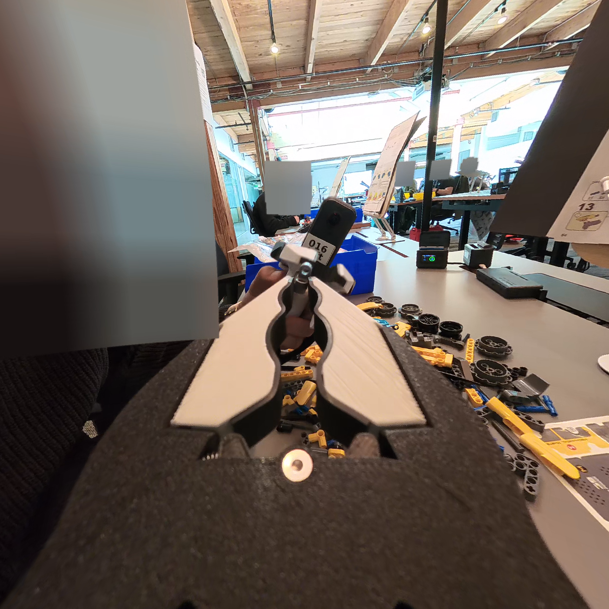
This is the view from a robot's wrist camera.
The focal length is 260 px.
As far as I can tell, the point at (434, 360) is 31 centimeters from the camera.
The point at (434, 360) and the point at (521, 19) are 712 centimeters apart.
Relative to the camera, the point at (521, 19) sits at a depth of 426 centimeters.
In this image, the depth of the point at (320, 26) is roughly 404 centimeters.
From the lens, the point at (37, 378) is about 24 centimeters away.
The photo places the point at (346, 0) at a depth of 358 centimeters.
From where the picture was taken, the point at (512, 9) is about 417 centimeters away.
